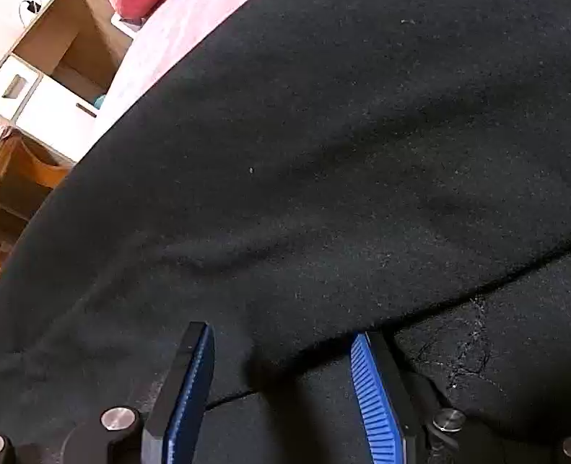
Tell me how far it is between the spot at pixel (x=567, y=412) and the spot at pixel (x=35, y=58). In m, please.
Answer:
2.048 m
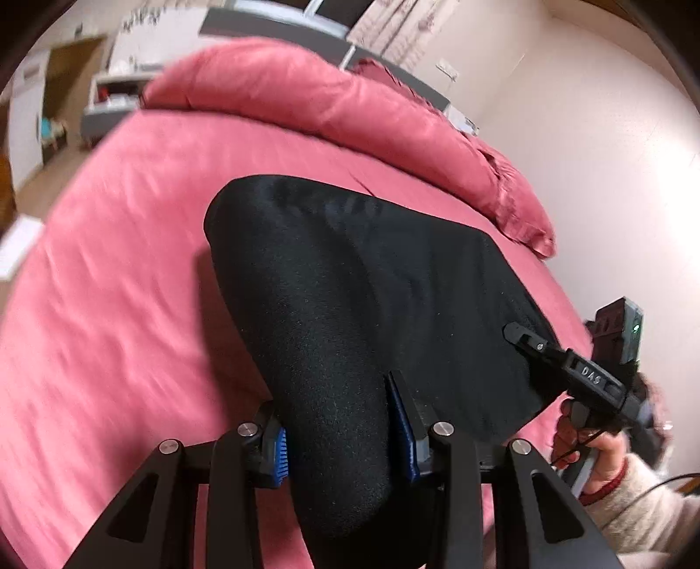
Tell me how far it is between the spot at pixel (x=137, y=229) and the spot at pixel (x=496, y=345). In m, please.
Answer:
0.368 m
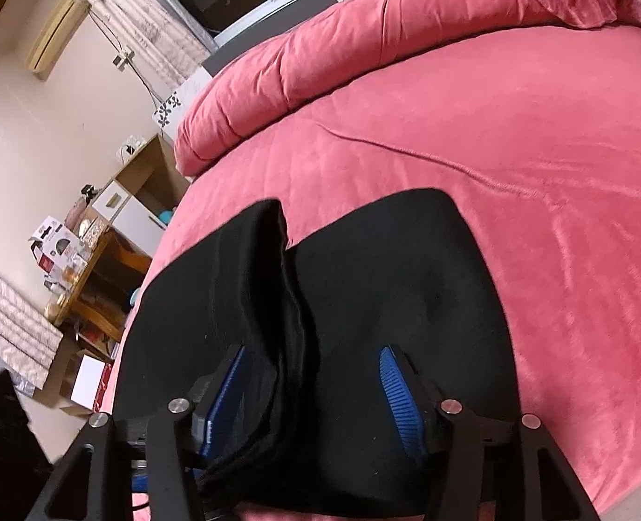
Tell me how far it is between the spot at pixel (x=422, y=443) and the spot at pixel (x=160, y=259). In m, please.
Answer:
0.633 m
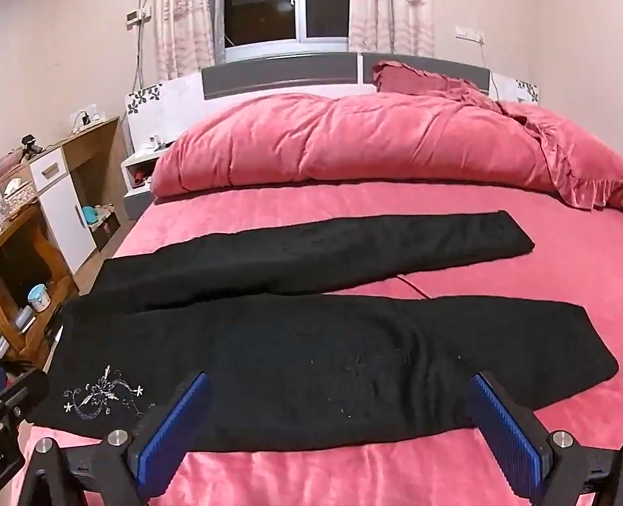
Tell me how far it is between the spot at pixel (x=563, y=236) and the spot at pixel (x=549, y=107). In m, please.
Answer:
1.900 m
